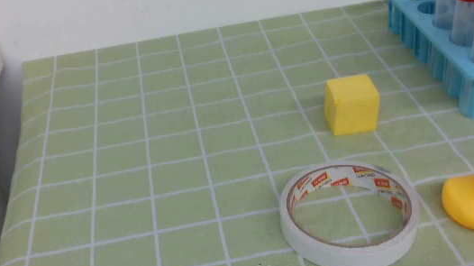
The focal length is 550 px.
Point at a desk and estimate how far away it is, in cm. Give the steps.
Position in the image: (159, 225)
Edges: (11, 194), (438, 194)
Size in pixels = 438 - 11 = 427 px
Actual size: about 36.1 cm
Distance from the camera = focal length * actual size / size in pixels = 550 * 36.1 / 427 = 46.5 cm
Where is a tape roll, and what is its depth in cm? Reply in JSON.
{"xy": [347, 247], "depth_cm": 37.1}
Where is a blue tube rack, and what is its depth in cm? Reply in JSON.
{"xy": [420, 35], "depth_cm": 56.0}
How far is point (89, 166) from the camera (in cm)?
51.3
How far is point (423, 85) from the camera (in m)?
0.541
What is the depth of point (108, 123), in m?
0.566
